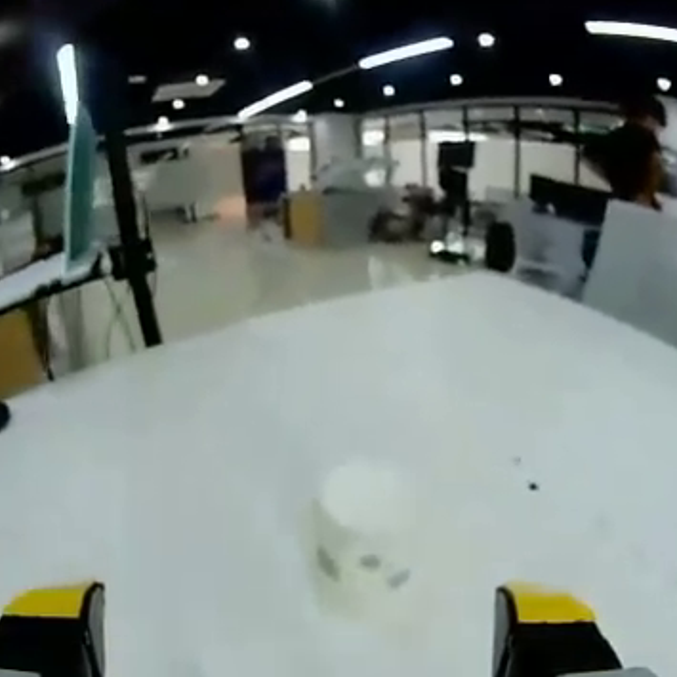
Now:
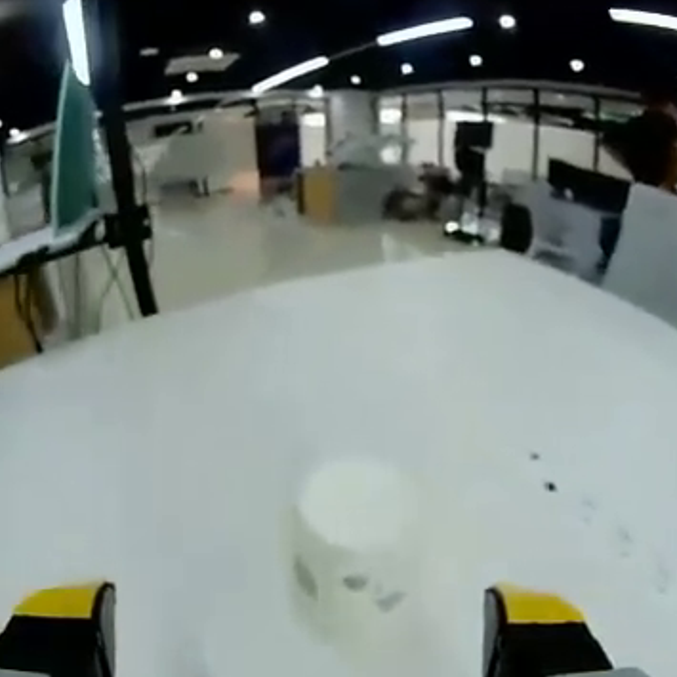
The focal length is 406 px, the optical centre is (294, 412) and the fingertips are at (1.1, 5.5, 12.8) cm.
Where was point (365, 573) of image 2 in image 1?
[373, 572]
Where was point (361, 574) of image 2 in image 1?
[371, 573]
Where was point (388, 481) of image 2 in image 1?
[386, 488]
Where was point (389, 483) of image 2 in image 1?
[387, 490]
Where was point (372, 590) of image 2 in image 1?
[379, 591]
